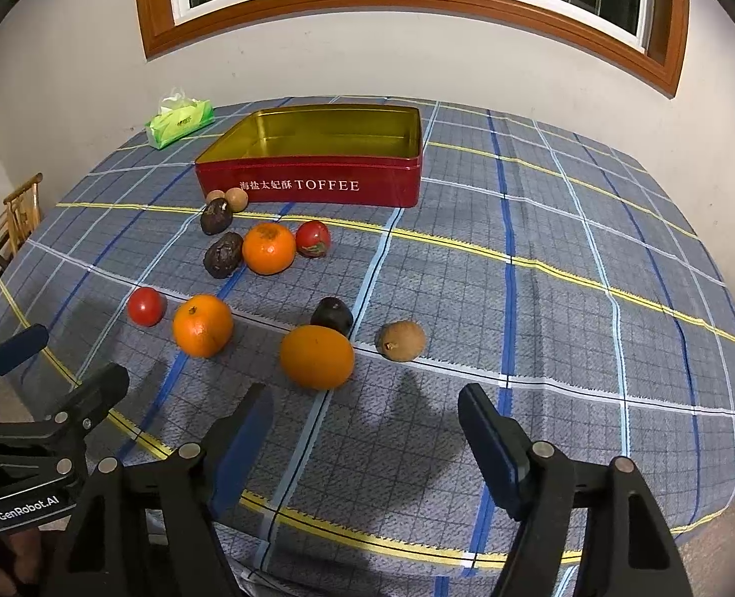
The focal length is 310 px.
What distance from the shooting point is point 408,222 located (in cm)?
26.6

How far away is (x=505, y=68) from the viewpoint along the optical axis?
1.705 ft

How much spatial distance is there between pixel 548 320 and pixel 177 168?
0.505 m

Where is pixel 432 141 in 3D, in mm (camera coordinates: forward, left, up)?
(390, -91, 221)

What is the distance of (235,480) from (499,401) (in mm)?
153

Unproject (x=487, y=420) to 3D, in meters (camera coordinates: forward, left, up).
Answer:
(0.086, -0.037, -0.038)

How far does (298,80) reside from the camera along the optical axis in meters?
0.640

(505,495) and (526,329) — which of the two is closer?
(505,495)

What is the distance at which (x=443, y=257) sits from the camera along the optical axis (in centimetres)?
24.0

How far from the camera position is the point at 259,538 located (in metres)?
0.117

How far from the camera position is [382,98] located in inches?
21.12

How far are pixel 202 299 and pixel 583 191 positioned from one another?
1.494 feet

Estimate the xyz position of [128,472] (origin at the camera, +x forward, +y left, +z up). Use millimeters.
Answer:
(57, 68, -49)

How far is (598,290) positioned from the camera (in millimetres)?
220

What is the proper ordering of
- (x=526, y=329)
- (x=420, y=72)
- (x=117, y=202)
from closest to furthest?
(x=526, y=329), (x=117, y=202), (x=420, y=72)

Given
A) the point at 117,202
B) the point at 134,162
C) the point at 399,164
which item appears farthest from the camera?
the point at 134,162

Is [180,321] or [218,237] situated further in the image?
[218,237]

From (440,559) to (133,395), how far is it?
217mm

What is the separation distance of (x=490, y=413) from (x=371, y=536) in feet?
0.314

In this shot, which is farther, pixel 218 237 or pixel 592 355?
pixel 218 237

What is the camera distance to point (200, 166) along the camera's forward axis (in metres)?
0.265

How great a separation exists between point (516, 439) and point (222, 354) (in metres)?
0.180

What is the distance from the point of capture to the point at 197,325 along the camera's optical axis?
0.168 m
